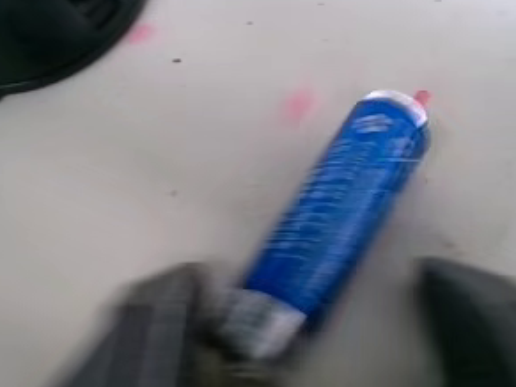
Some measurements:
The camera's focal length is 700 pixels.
Question: What's the minimum gripper opening that fits around the blue battery?
Answer: Around 1.2 centimeters.

